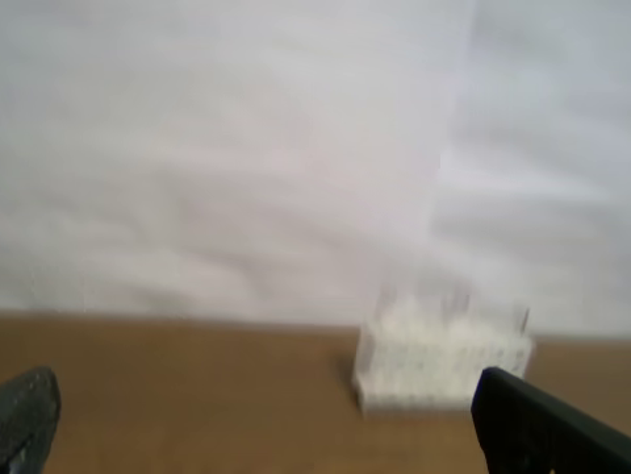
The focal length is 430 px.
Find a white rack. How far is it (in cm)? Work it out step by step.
Position in the image: (443, 369)
Edges: (356, 347), (533, 347)
Apparent span = 533 - 356 = 177 px
Real span ≈ 19.2 cm
Depth = focal length · real span / apparent span = 430 · 19.2 / 177 = 46.6 cm
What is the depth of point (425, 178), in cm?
59.0
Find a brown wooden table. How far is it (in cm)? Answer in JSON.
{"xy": [182, 383], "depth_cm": 49.6}
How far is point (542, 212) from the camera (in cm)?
61.7
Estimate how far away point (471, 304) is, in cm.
65.5
